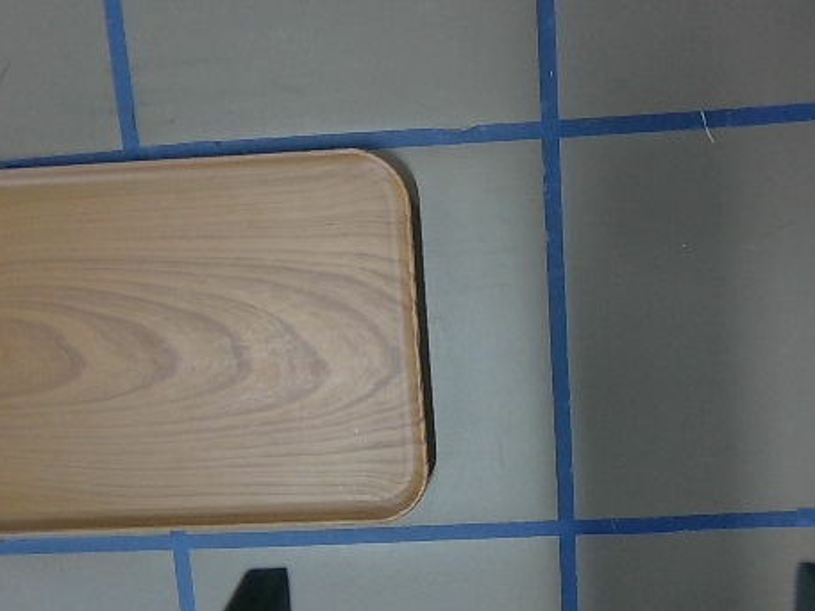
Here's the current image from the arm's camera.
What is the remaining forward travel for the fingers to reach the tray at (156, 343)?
About 0.340 metres along the axis.

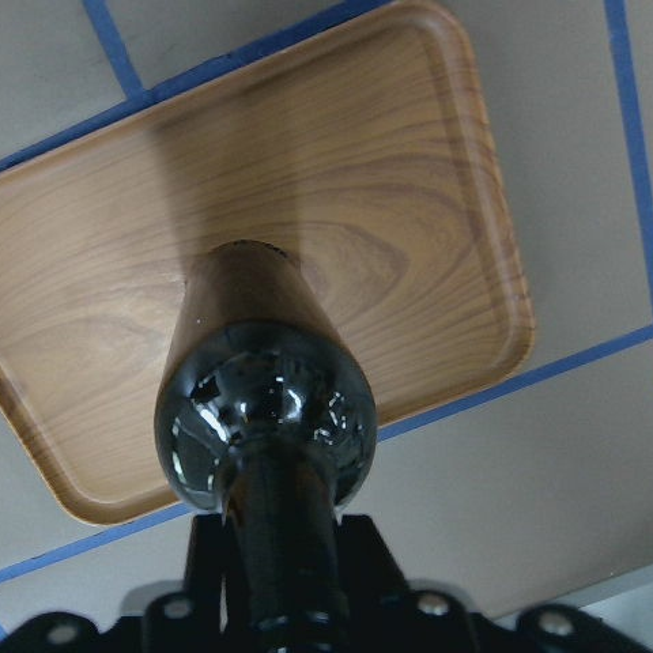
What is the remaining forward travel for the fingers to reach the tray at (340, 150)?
About 0.193 metres along the axis.

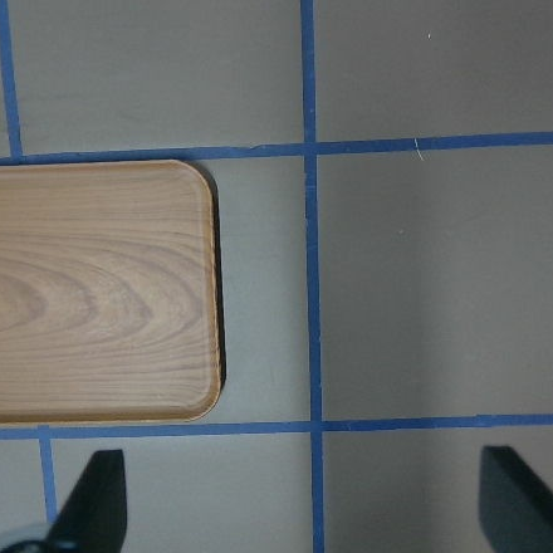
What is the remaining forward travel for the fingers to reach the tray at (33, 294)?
About 0.340 metres along the axis.

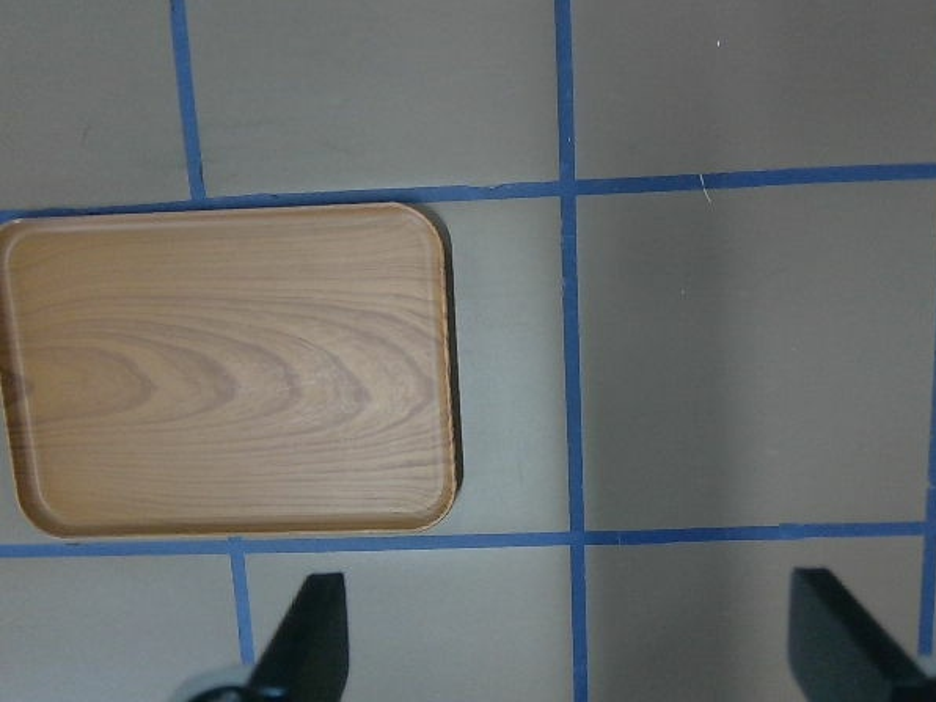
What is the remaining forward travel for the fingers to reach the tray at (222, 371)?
About 0.338 metres along the axis.

